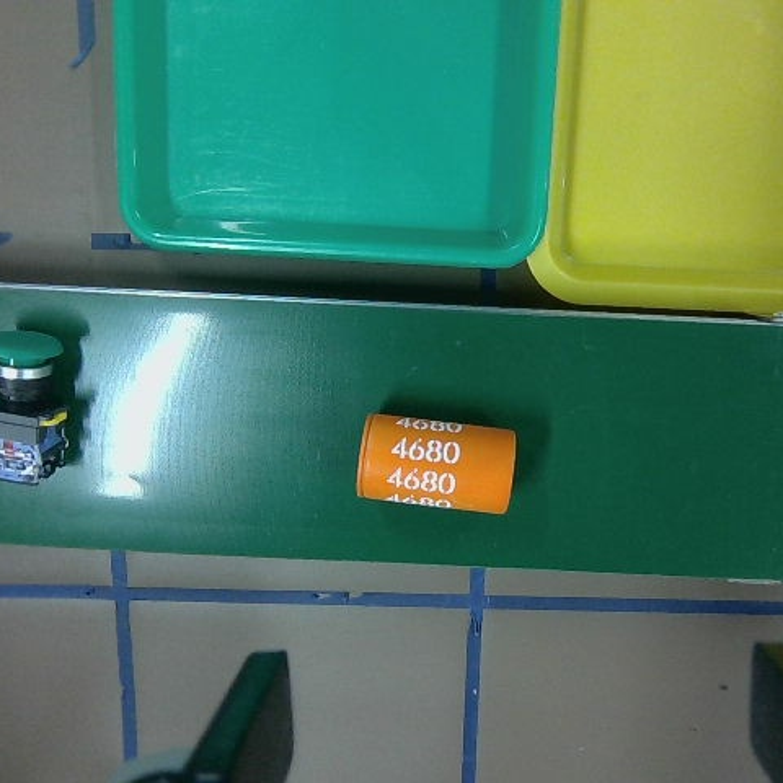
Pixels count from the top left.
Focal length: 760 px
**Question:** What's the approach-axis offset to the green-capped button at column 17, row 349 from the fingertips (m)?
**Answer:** 0.253

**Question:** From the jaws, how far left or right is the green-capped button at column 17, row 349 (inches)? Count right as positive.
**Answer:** -9.9

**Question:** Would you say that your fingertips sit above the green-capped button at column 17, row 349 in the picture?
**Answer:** no

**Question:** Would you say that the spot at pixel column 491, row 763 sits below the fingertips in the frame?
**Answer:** yes

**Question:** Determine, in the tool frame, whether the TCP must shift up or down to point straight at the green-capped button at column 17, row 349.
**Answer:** up

